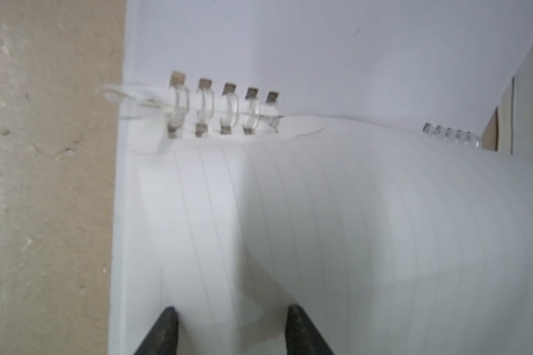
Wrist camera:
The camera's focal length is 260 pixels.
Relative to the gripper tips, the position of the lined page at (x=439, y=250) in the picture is higher.
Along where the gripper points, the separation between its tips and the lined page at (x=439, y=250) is 0.016 m.
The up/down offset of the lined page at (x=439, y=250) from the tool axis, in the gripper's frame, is 0.021 m up.
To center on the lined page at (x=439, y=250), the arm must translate right.
